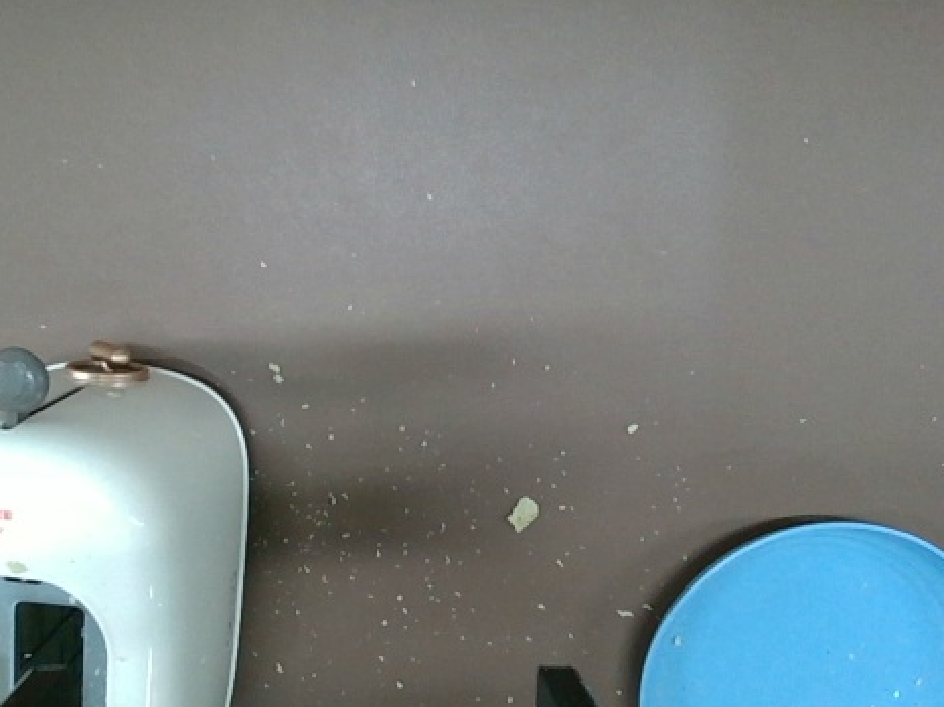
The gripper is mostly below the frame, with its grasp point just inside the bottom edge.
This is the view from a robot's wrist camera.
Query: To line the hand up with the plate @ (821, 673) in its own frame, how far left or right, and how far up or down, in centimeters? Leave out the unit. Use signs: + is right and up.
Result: (27.4, -12.5)
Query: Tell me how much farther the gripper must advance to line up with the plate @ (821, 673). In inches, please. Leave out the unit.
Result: 10.6
